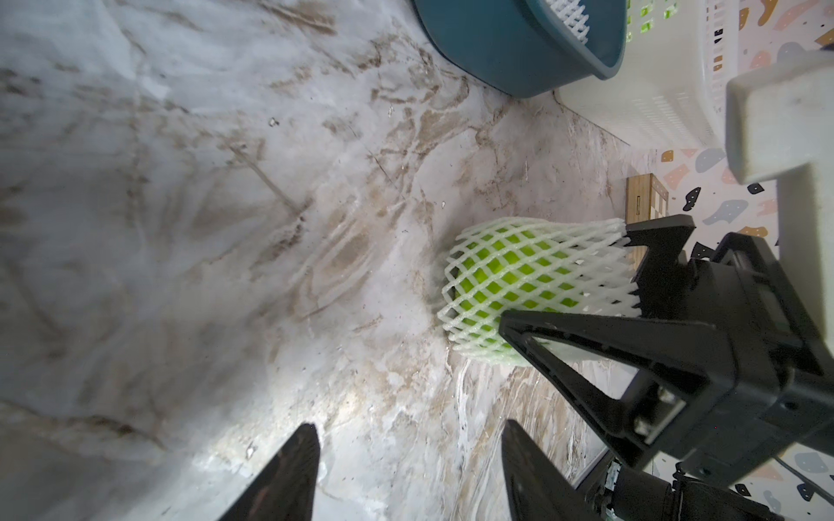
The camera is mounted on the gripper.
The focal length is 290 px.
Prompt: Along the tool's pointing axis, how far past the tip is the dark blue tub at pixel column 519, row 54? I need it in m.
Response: 0.136 metres

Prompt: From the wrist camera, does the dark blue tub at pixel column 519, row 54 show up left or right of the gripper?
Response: Right

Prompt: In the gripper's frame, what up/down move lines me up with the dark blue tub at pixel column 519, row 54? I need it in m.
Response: 0.116 metres up

